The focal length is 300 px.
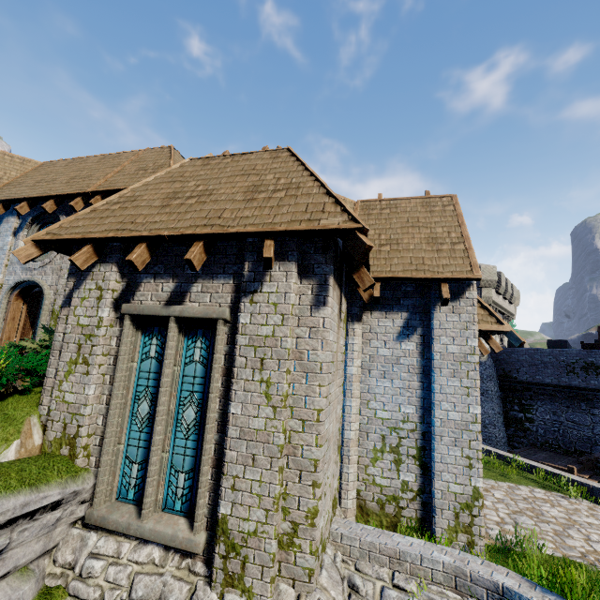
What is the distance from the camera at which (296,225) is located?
16.5ft

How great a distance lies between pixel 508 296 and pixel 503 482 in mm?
22696

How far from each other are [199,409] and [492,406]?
25069mm

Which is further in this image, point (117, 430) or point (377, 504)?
point (377, 504)

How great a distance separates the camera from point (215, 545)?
4.64 metres

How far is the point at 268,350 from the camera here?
16.4 ft

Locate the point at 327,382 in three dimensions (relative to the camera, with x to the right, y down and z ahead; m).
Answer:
(0.47, 1.41, 5.09)

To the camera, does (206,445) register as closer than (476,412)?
Yes

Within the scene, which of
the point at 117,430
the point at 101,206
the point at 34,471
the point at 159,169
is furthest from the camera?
the point at 159,169

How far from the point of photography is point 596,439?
19859mm

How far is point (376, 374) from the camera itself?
753 centimetres

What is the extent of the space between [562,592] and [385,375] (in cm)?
460

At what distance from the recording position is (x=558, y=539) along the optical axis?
715 cm

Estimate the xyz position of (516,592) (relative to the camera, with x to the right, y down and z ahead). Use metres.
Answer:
(3.27, 4.43, 4.54)

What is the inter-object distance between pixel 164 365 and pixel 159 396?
1.81ft

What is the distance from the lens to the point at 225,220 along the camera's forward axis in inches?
219

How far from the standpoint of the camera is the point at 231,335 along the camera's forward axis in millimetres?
5445

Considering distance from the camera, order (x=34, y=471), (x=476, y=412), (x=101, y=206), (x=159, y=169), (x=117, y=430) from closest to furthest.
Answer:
(x=34, y=471) → (x=117, y=430) → (x=476, y=412) → (x=101, y=206) → (x=159, y=169)

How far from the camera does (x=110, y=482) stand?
5562 millimetres

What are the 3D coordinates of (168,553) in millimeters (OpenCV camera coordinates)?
(-2173, 4184, 4949)

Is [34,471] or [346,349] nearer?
[34,471]

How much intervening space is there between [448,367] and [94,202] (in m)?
11.9

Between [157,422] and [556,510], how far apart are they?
1113 cm
